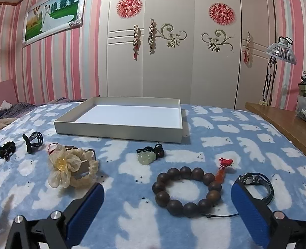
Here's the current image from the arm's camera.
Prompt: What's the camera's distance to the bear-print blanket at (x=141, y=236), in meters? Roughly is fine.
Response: Roughly 0.13 m from the viewpoint.

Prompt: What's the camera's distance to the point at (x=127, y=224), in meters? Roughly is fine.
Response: Roughly 0.15 m from the viewpoint.

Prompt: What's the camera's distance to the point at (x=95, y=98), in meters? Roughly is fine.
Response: Roughly 0.55 m from the viewpoint.

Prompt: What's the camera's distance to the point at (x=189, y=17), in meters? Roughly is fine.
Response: Roughly 0.99 m from the viewpoint.

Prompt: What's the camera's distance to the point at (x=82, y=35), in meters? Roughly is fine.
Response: Roughly 1.60 m from the viewpoint.

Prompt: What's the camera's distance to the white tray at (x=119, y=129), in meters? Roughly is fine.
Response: Roughly 0.32 m from the viewpoint.

